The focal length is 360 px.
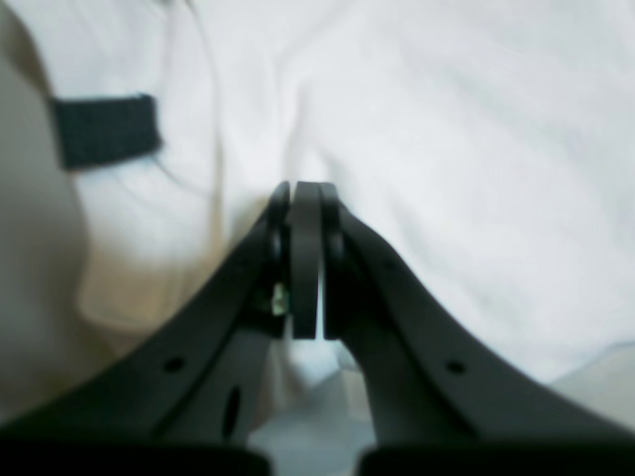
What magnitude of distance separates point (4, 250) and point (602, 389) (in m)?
0.295

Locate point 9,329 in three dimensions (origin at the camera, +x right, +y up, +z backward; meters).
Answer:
(-0.156, -0.046, -0.181)

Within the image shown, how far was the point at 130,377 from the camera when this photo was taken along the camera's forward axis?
0.055 meters

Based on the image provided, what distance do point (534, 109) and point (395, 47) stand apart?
67 millimetres

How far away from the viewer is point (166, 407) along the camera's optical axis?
5.0 cm

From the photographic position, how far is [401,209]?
0.512 ft

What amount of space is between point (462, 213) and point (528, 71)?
69 mm

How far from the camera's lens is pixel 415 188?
6.26 inches

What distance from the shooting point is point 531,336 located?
15.7 centimetres

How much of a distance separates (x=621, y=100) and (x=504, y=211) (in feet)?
0.235

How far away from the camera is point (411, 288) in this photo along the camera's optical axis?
0.076 metres

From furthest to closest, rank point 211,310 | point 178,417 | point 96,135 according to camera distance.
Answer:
point 96,135 > point 211,310 > point 178,417

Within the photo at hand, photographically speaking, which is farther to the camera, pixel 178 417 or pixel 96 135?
pixel 96 135

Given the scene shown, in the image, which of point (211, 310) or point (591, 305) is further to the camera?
point (591, 305)

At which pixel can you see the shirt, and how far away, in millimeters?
(485, 164), 162 millimeters

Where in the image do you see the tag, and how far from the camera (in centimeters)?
(104, 131), 15.8 centimeters

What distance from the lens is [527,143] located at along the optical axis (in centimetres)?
16.1

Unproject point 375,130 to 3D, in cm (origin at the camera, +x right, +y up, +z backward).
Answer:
(2.6, 4.8, -16.1)

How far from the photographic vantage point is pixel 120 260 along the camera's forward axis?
167mm
